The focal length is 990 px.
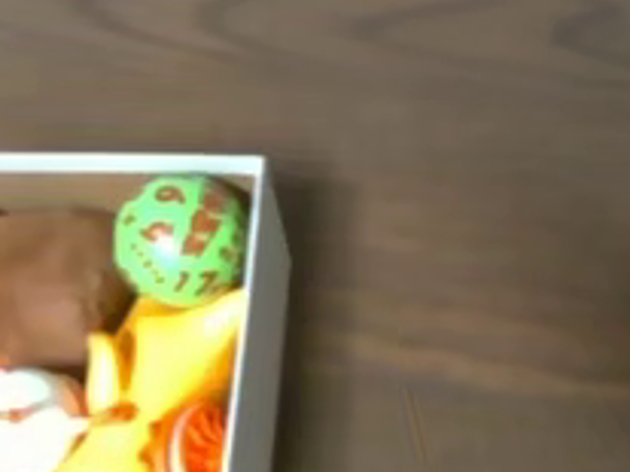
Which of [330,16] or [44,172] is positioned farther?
[330,16]

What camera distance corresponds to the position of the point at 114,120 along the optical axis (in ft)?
2.094

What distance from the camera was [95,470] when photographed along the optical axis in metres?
0.451

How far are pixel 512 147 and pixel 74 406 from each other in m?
0.298

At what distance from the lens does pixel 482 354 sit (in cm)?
52.9

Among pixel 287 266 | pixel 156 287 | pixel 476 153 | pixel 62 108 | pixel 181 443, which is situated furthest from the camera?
pixel 62 108

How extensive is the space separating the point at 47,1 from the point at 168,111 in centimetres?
14.0

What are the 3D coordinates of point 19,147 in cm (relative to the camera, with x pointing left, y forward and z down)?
(18.4, 63.5, -5.6)

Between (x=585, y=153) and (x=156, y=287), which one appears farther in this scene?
(x=585, y=153)

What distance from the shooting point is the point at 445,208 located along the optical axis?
1.902 feet

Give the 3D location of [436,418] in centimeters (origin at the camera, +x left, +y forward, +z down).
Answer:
(-6.4, 51.4, 9.5)

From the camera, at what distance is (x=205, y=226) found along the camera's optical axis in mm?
467

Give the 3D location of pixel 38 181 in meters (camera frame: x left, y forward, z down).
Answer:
(0.134, 0.495, -0.027)

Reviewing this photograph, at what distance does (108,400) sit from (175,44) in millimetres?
286

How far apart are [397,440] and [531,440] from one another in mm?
69

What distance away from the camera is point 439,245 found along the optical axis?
1.862ft

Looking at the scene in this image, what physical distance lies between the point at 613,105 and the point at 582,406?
20.3 cm

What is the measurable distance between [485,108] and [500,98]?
0.012 m

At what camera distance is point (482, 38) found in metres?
0.644

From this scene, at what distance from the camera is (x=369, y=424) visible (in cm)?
51.6

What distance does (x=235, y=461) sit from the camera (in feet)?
1.381

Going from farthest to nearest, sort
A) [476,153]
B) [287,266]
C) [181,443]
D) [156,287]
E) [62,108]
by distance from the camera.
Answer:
[62,108]
[476,153]
[287,266]
[156,287]
[181,443]

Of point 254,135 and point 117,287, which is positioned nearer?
point 117,287
